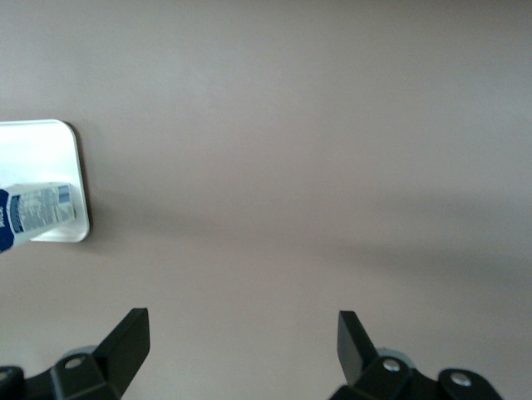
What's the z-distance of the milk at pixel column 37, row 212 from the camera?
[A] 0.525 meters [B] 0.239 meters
A
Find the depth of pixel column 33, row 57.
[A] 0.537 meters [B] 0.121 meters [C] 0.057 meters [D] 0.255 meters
A
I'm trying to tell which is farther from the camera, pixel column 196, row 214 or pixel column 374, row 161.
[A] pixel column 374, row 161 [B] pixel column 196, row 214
B
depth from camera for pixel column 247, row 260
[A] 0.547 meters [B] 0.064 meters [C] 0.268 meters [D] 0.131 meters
A
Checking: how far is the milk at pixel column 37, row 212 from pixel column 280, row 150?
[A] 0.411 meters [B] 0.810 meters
A
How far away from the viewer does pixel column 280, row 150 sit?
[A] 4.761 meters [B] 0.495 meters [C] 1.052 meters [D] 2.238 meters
B
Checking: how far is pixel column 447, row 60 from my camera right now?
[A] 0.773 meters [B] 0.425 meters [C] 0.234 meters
B
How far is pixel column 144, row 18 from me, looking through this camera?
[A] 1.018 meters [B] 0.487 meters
B
